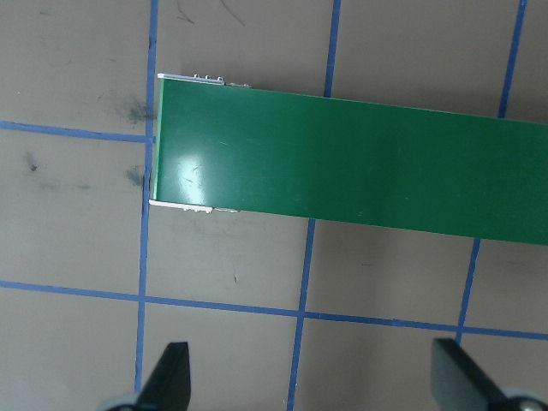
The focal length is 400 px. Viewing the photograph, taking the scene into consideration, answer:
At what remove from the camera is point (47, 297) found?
0.596 m

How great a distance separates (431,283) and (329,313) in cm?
15.7

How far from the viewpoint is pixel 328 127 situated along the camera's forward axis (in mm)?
484

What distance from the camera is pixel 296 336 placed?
0.602m

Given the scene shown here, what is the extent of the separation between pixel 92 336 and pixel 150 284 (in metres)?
0.126

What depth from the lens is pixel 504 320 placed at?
59.5cm

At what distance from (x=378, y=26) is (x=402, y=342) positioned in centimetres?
45.7

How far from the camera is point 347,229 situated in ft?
1.885

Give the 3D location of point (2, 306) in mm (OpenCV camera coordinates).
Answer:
(-422, 157, 599)

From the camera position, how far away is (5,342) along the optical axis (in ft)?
1.998

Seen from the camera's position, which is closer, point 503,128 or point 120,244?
point 503,128

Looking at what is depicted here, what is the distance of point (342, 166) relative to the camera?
1.612 feet

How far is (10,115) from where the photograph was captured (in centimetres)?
55.3

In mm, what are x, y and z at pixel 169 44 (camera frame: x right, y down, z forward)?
(-148, -216, 536)

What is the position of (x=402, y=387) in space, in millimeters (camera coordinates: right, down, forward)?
(193, 287, 614)

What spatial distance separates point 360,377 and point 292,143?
38.1 cm

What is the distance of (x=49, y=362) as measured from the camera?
61.4cm

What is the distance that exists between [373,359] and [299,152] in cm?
34.6

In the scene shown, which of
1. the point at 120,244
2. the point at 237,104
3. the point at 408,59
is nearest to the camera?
the point at 237,104

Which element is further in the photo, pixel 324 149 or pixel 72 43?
pixel 72 43

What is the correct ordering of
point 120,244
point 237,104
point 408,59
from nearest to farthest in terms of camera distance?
point 237,104 → point 408,59 → point 120,244

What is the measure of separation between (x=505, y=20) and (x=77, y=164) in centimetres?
62.1

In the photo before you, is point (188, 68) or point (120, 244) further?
point (120, 244)
